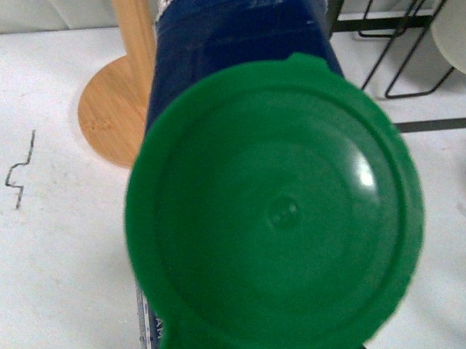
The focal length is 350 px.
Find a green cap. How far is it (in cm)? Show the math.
Pixel: (274, 217)
Endpoints: (126, 201), (421, 201)
Apparent size = 421 - 126 = 295 px
Actual size: about 5.2 cm
Depth = focal length * actual size / apparent size = 350 * 5.2 / 295 = 6.2 cm
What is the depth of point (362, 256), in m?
0.061
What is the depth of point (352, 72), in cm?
31.7
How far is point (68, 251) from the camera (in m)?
0.236
